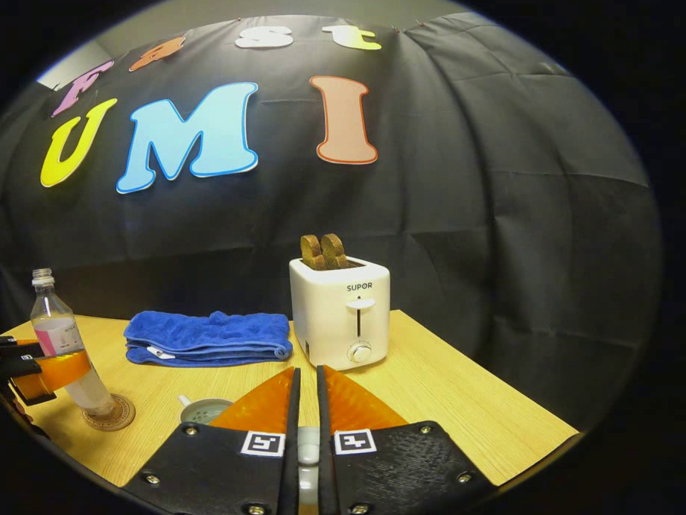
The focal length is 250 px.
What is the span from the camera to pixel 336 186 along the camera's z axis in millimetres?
525

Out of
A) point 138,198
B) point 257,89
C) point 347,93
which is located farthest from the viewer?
point 347,93

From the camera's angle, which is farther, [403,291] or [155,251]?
[403,291]

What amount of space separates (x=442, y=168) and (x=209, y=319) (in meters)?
0.683

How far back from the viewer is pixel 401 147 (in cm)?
56.9

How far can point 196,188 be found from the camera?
416mm

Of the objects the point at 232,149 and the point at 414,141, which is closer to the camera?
the point at 232,149

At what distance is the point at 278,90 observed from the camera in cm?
44.9

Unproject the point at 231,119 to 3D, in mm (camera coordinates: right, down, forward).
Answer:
(-240, -370, 419)

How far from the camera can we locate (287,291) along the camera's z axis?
51.4cm

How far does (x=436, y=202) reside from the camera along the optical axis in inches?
21.94

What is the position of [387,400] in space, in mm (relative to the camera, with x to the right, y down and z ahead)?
(62, 194, 237)

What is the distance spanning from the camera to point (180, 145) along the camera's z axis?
388 mm

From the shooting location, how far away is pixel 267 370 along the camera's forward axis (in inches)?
12.22

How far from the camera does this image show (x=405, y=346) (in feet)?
1.248

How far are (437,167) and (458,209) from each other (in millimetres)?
135

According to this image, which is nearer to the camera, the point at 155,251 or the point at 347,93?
the point at 155,251

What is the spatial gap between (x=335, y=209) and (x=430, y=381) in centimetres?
43.0

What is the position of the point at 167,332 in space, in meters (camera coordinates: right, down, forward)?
(-0.325, 0.162, 0.337)

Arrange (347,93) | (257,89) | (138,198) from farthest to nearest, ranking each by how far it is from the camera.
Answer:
1. (347,93)
2. (257,89)
3. (138,198)

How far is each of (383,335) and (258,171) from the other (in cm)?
43.5

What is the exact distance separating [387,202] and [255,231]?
1.062 ft

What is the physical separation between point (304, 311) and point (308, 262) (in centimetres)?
10.5
